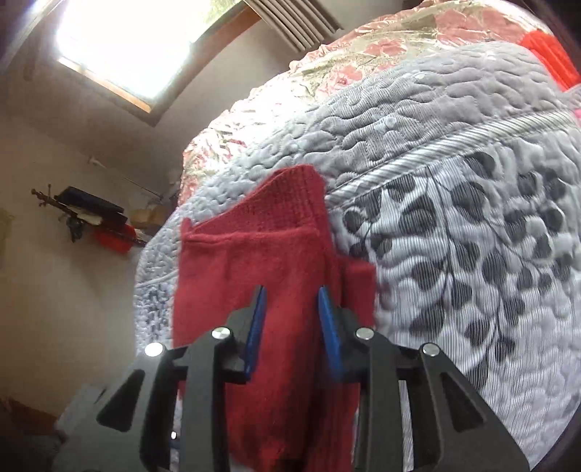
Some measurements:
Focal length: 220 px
How far is pixel [390, 134] from where the picture was taken? Answer: 6.2 inches
I want to know how far pixel [176, 172] is from the camera. Answer: 79.5 inches
Depth estimate for pixel [204, 156], please. Answer: 42.0 inches
Is the distance from the camera to pixel [183, 355] greater than the distance to pixel [104, 238]? Answer: nope
Taking pixel [419, 218] as the closer one, how much farther is pixel [112, 324]? Answer: 57.4 inches
Let me check the distance from pixel [112, 324] to pixel [390, 134]. Answer: 102.2 inches
How far apart are pixel [419, 218] and pixel [183, 355] in real space, point to point? Answer: 6.3 inches
